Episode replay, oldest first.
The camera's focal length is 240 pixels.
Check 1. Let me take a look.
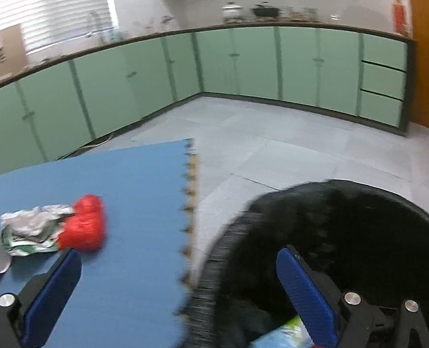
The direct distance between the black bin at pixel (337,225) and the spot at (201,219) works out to 79 cm.
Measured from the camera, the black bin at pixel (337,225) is 30 cm away.
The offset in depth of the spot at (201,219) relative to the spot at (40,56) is -47 cm.
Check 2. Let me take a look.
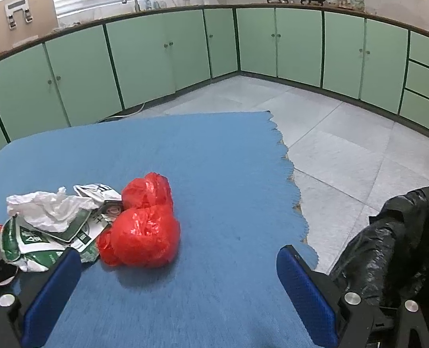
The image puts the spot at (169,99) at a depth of 200 cm.
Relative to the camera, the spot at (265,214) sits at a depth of 21 cm.
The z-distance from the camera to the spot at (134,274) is 17 cm.
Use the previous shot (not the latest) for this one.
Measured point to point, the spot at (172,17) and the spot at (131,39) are 120 cm apart.
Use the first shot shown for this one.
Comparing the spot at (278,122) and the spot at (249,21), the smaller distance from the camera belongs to the spot at (278,122).
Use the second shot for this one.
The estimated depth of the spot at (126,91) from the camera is 167 cm.
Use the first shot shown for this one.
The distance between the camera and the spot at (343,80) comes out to 168 cm.
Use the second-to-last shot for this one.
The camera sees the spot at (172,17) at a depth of 261 cm.
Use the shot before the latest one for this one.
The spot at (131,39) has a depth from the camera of 176 cm.
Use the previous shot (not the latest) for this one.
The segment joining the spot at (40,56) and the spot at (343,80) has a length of 253 cm.
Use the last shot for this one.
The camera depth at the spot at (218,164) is 28 cm.
